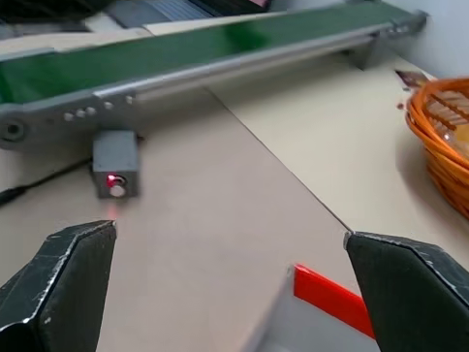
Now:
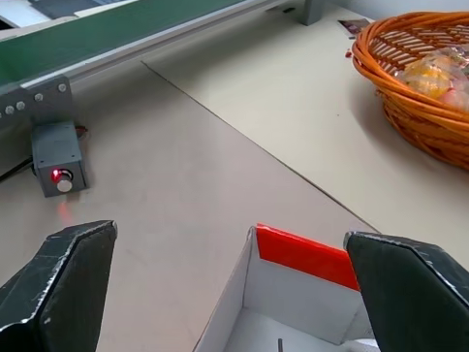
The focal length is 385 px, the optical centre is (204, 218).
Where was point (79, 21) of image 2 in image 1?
[152, 40]
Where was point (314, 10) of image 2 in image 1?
[373, 57]
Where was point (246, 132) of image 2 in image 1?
[291, 167]
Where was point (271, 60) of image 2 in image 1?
[325, 100]
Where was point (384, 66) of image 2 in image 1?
[435, 124]
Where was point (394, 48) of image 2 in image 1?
[448, 108]
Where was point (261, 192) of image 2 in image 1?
[297, 228]
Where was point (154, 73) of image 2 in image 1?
[213, 96]
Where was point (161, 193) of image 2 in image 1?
[203, 213]
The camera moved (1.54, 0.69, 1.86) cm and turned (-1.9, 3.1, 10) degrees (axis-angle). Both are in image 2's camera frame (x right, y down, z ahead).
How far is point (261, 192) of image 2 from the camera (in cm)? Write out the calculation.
Match in image 1: (297, 228)
Lens distortion: small
Without the rotation = (297, 228) rotated by (1.9, -3.1, -10) degrees = (275, 201)
Parallax in x = 275 - 261 = 14 px
Pixels from centre = 275 - 204 = 71 px
Depth = (focal length * move right - pixels from centre * move ahead) / parallax = (385 * 1.54 - 71 * 1.86) / 14 = (592.9 - 132.06) / 14 = 460.84 / 14 = 32.9 cm
